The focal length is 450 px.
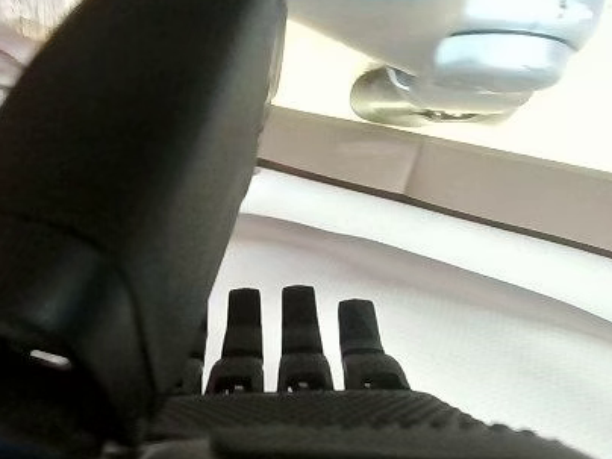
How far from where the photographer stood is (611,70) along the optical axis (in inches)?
22.33

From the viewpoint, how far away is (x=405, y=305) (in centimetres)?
37.7

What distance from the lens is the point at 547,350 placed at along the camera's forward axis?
35.8 centimetres

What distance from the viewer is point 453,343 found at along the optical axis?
14.08 inches

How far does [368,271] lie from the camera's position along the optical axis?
0.40m

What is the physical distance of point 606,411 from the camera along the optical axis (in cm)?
33.0

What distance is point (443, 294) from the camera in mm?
385

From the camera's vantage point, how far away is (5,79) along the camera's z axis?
0.51m
